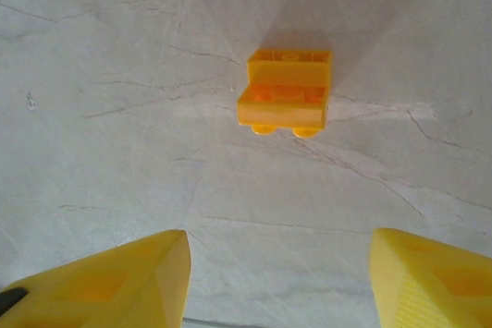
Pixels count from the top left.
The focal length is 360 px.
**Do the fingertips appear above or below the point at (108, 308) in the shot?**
Above.

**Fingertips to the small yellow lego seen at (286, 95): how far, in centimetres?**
5.9 cm.

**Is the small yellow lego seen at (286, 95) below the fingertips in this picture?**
No.

